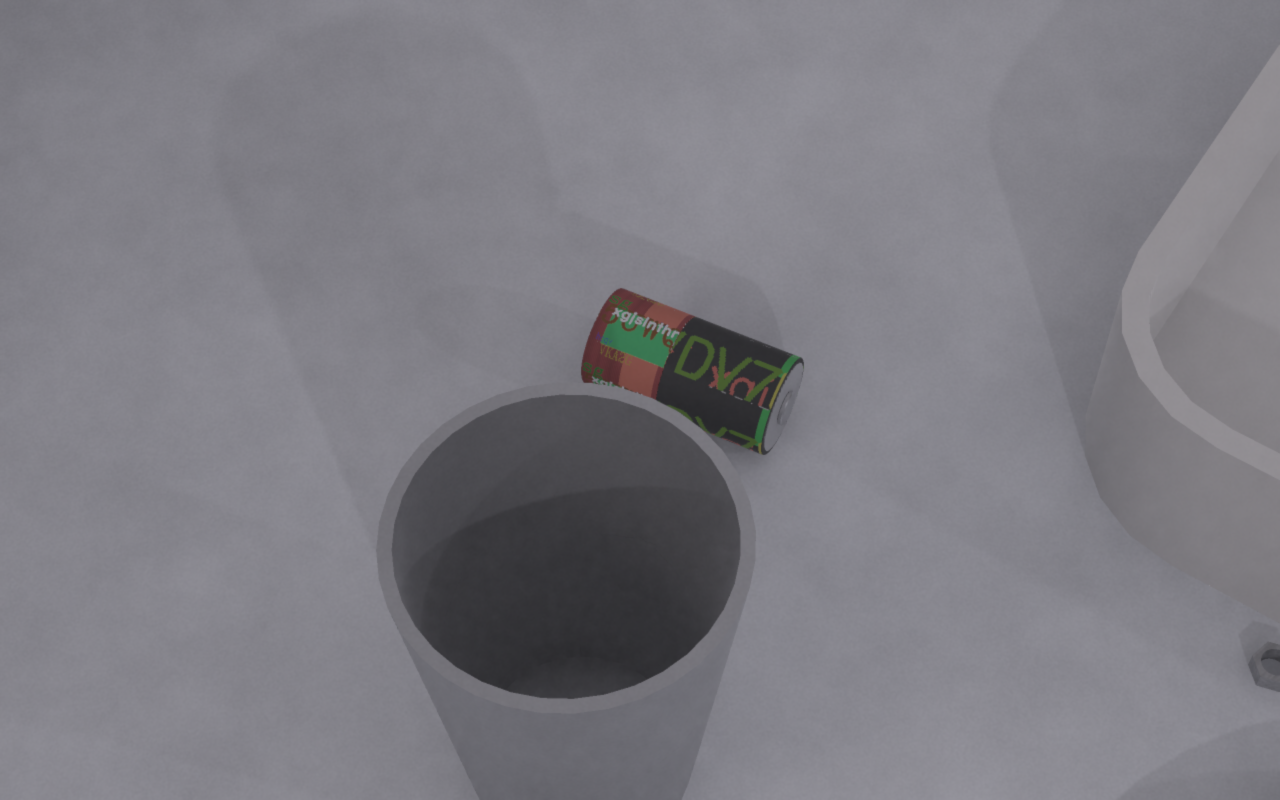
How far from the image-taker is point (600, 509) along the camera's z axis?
1.595 feet

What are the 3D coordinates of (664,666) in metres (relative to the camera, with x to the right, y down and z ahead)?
(0.006, 0.061, 0.517)

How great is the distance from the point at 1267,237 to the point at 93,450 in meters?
0.311

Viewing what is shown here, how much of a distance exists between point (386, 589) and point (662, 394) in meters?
0.139

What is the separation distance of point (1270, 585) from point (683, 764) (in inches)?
5.94

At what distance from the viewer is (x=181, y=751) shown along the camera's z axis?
0.523 metres

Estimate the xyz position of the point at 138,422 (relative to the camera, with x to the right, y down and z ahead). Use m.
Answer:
(-0.127, 0.006, 0.573)

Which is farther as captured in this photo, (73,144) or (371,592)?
(73,144)

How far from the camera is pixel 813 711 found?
0.528m

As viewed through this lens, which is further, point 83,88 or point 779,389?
point 83,88

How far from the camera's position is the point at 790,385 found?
556mm

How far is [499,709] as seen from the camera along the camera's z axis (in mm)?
423

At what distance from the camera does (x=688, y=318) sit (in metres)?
0.560

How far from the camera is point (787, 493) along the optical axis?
560 mm

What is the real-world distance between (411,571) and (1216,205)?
0.233 meters

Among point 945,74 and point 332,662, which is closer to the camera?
point 332,662

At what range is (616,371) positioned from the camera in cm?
55.8

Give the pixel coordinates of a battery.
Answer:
(694, 369)
